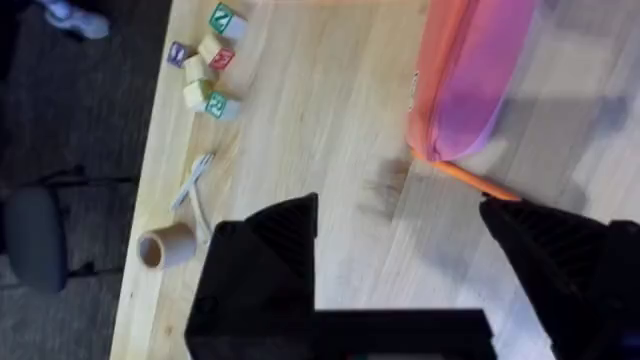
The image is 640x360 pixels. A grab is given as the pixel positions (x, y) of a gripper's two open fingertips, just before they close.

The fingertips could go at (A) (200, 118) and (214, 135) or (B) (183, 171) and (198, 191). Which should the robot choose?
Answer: B

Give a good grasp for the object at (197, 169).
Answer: [[191, 160], [206, 181]]

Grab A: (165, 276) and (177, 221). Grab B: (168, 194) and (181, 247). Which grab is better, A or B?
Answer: A

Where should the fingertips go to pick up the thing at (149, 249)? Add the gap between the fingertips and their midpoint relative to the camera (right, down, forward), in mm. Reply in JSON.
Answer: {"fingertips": [[162, 221], [174, 273]], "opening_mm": 78, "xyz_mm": [-218, 92, 533]}

